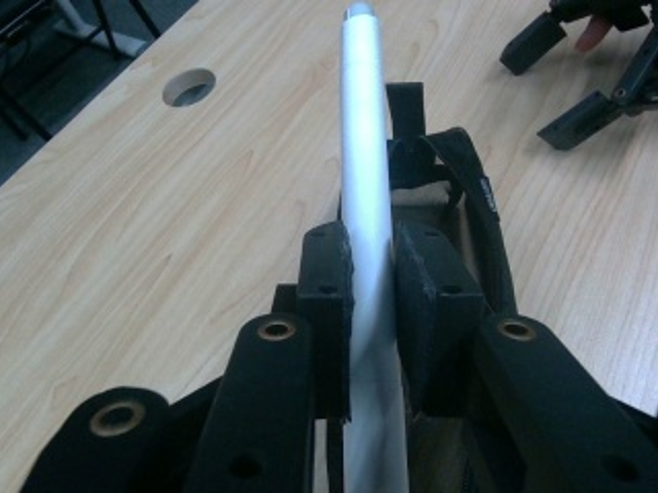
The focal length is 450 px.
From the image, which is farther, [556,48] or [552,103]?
[556,48]

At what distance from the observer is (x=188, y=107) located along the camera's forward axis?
1.234 feet

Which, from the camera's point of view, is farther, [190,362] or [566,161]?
[566,161]

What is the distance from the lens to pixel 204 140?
13.81 inches

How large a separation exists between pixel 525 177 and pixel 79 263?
0.303m

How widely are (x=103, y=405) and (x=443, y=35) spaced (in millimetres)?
381

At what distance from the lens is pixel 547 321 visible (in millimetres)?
230

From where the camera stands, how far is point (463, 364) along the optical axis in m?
0.080

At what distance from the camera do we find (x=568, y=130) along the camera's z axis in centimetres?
26.3

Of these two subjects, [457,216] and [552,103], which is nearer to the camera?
[457,216]

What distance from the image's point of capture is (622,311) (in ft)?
0.741

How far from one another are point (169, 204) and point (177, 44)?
19.9 centimetres

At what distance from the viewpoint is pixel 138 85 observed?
1.335 feet

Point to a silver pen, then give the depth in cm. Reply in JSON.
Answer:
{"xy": [362, 144], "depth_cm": 12.4}

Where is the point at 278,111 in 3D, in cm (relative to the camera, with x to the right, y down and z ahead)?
(-4.0, -10.6, 35.2)

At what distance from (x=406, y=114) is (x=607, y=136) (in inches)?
5.80

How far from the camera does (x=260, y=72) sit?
38.2 centimetres

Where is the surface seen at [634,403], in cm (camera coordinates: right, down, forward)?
(14.1, 7.3, 20.4)
